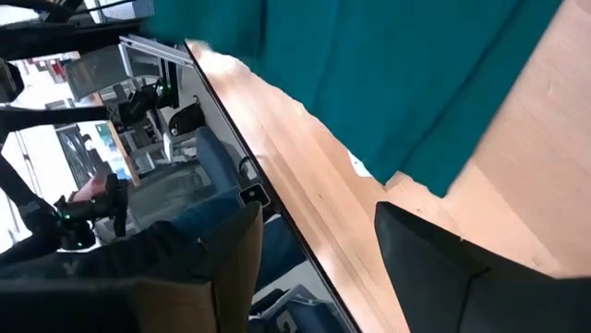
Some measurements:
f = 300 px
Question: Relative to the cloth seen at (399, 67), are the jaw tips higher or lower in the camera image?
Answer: Lower.

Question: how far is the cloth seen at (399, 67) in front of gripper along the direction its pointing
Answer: Approx. 13.4 centimetres.

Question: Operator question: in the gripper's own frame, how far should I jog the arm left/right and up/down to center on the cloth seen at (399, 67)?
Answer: 6.7 centimetres right and 4.5 centimetres up.

